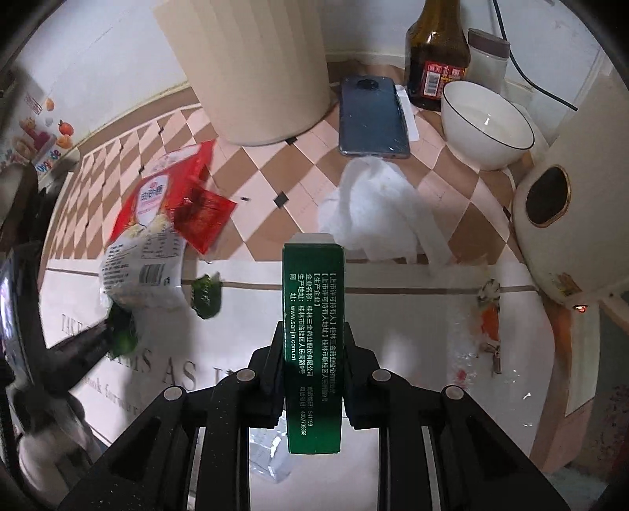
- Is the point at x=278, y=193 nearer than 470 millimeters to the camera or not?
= yes
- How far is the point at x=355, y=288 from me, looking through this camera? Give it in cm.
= 18.6
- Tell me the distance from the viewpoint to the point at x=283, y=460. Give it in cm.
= 15.0
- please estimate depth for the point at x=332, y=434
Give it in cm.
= 8.3
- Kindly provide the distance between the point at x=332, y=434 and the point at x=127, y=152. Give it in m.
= 0.491
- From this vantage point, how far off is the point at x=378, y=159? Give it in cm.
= 18.0
